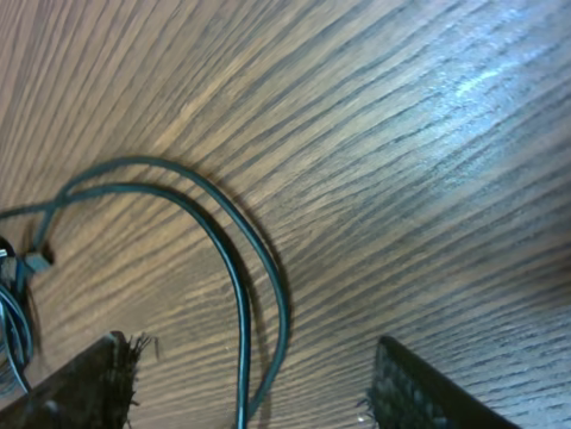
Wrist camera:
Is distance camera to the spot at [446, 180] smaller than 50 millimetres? no
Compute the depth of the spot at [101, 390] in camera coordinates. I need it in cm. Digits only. 7.0
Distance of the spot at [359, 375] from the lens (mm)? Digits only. 142
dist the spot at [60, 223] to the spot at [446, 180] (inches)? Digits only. 8.6
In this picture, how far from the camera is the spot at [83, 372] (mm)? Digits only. 68
